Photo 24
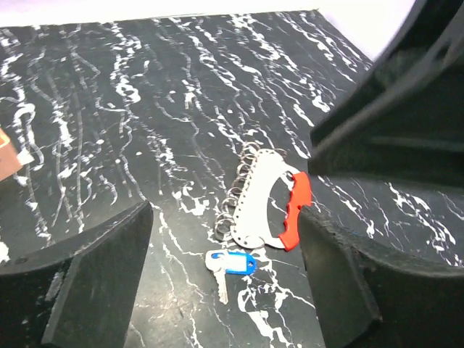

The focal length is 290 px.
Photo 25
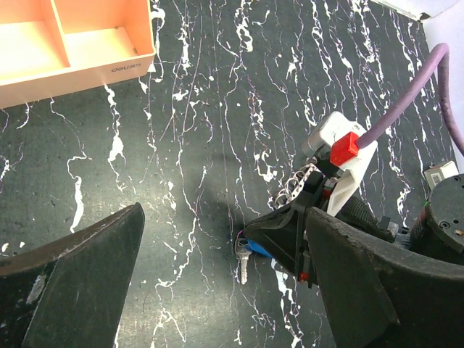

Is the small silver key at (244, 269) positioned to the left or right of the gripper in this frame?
My answer: right.
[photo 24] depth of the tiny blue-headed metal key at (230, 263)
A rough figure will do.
Its depth is about 298 millimetres.
